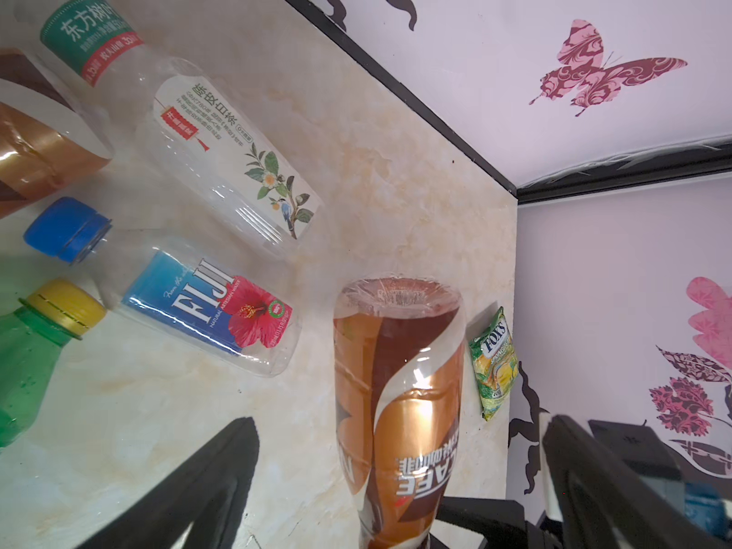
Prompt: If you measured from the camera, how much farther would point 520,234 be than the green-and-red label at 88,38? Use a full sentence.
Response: Compared with the green-and-red label at 88,38, point 520,234 is farther from the lens by 54.2 cm.

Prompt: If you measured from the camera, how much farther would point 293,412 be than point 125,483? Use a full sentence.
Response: Compared with point 125,483, point 293,412 is farther from the lens by 7.8 cm.

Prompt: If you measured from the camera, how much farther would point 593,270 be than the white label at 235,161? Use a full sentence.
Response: Compared with the white label at 235,161, point 593,270 is farther from the lens by 37.4 cm.

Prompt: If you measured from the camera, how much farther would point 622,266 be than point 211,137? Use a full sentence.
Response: Compared with point 211,137, point 622,266 is farther from the lens by 34.6 cm.

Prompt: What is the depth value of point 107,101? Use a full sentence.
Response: Point 107,101 appears at a camera distance of 19.6 cm.

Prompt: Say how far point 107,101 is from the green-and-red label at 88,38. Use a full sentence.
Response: Measured in 3D, the distance from point 107,101 to the green-and-red label at 88,38 is 2.9 cm.

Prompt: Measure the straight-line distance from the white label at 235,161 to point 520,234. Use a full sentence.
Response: The segment joining the white label at 235,161 and point 520,234 has a length of 69.3 cm.

